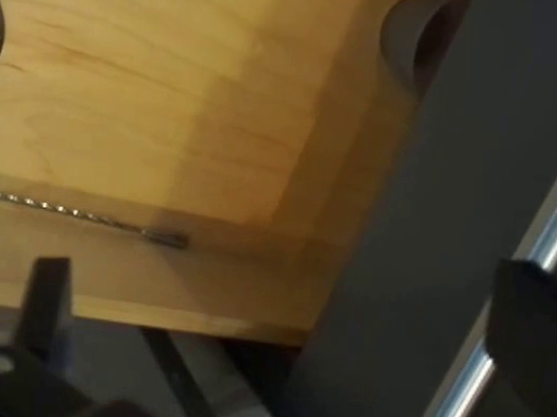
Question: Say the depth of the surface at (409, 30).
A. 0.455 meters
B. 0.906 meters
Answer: A

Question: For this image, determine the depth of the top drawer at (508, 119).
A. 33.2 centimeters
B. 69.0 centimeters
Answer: A

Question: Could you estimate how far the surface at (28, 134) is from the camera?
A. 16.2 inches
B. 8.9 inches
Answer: A

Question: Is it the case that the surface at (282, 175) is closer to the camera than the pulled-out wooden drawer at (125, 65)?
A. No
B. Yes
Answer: A

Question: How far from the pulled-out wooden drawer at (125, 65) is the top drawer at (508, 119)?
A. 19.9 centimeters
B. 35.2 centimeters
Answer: A

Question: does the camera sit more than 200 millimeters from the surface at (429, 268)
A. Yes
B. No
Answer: A

